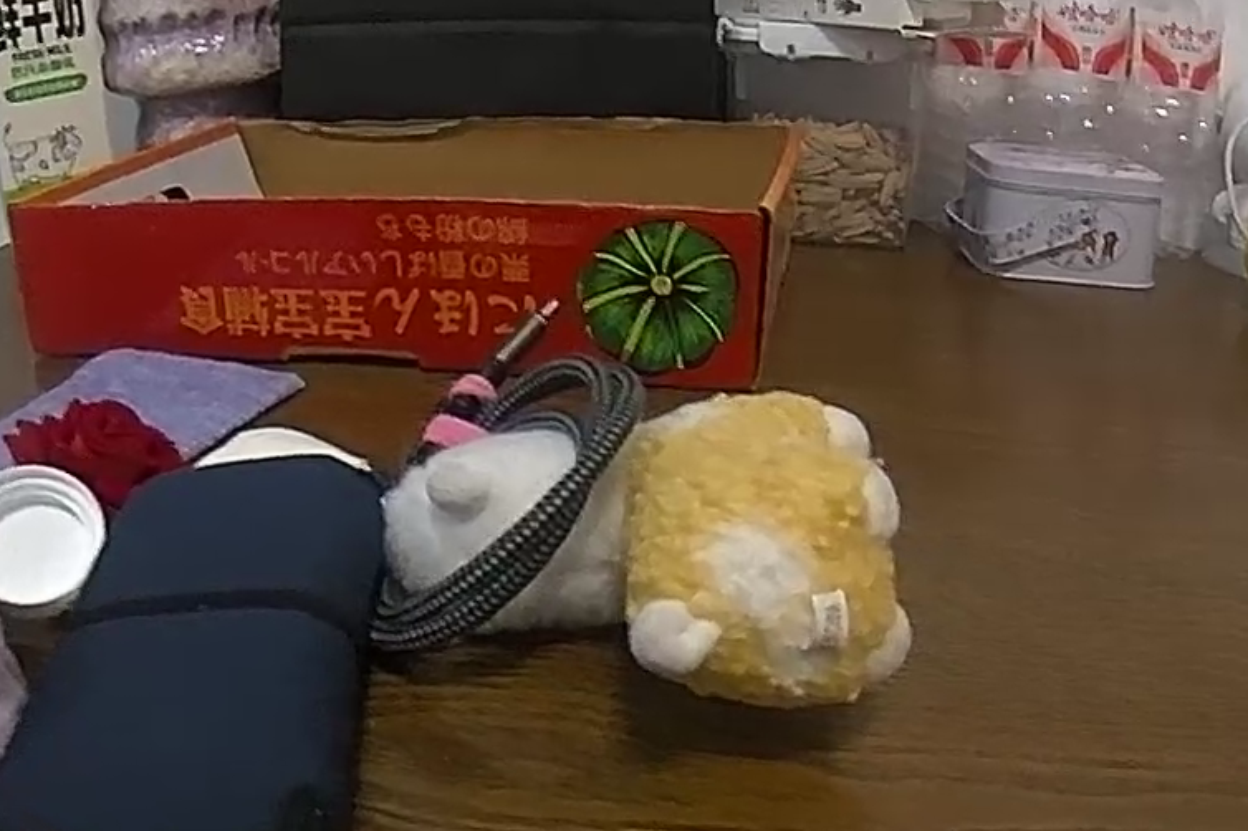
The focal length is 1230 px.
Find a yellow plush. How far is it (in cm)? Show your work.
Pixel: (758, 509)
Edges: (628, 550), (891, 550)
Size in pixels = 891 − 628 = 263 px
Real size ≈ 5.2 cm
Depth = focal length × real size ÷ size in pixels = 1230 × 5.2 ÷ 263 = 24.3 cm
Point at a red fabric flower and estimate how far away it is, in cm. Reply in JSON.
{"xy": [96, 441], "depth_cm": 34.6}
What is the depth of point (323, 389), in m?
0.48
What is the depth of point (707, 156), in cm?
63.0
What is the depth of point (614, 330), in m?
0.46
